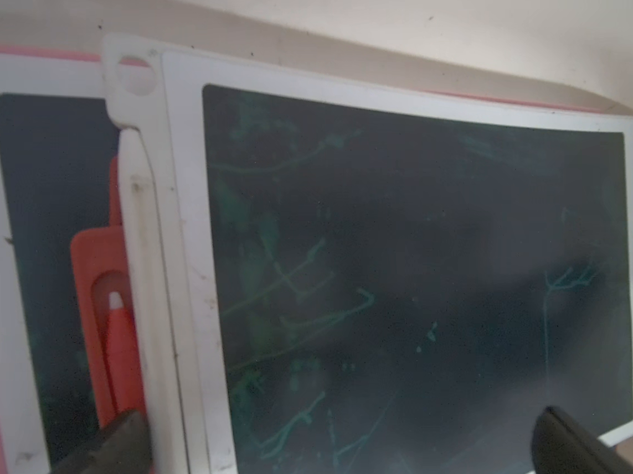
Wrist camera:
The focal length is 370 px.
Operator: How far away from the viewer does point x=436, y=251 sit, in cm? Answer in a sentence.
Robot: Point x=436, y=251 is at a depth of 14.3 centimeters.
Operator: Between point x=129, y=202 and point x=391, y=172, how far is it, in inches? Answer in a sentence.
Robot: The 3D distance between point x=391, y=172 and point x=129, y=202 comes to 3.3 inches.
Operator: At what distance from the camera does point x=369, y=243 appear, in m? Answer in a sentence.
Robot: Looking through the camera, point x=369, y=243 is about 0.129 meters away.
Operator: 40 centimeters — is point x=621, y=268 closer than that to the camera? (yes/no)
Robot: Yes.
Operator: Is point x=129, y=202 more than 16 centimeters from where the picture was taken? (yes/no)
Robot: No.
